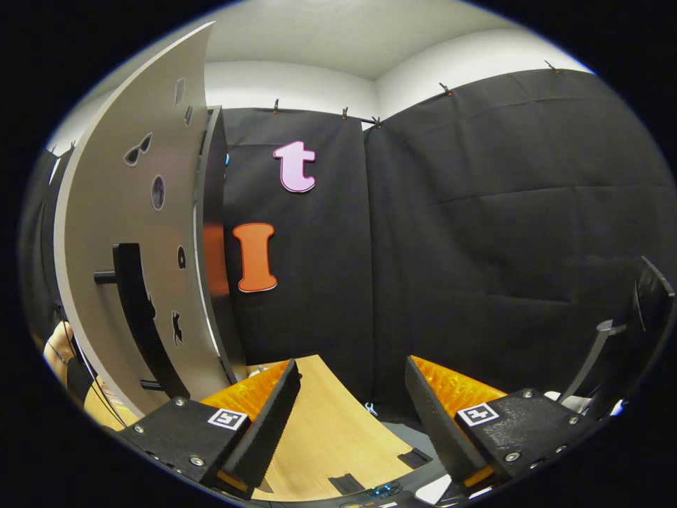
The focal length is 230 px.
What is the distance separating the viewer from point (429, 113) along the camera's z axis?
82.0 centimetres

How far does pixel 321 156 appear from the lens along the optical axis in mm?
1108

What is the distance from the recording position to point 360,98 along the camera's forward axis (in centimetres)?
154.7

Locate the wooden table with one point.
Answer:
(333, 430)

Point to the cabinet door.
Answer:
(128,233)

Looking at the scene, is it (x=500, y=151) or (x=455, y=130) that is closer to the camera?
(x=500, y=151)

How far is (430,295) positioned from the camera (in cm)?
86.5

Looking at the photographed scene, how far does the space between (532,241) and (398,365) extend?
3.045ft

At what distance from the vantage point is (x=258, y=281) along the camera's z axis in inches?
38.30

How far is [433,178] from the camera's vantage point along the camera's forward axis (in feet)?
2.776

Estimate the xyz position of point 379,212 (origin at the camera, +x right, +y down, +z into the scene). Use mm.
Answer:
(221, -253, 1178)

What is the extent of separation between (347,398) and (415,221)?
2.866 feet

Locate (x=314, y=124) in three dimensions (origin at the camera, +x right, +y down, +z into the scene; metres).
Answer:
(-0.143, -0.836, 1.080)

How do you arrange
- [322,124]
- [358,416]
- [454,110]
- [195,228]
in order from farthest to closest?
[322,124]
[454,110]
[358,416]
[195,228]

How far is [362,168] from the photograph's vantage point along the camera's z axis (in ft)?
3.847

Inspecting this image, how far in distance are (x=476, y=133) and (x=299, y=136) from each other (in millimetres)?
869

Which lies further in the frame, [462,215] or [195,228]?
[462,215]

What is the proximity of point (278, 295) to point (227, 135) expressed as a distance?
949 mm

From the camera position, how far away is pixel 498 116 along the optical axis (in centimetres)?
50.2
